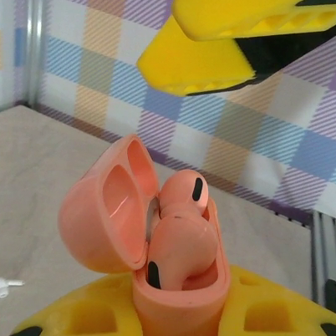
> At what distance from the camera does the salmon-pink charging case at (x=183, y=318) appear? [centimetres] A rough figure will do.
6cm
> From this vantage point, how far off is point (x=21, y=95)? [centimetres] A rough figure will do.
83cm
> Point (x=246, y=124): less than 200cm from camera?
Yep
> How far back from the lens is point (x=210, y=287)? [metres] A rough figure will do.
0.07m
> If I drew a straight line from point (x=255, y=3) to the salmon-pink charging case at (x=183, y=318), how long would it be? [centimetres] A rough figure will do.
9cm
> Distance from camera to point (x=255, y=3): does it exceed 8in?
Nope
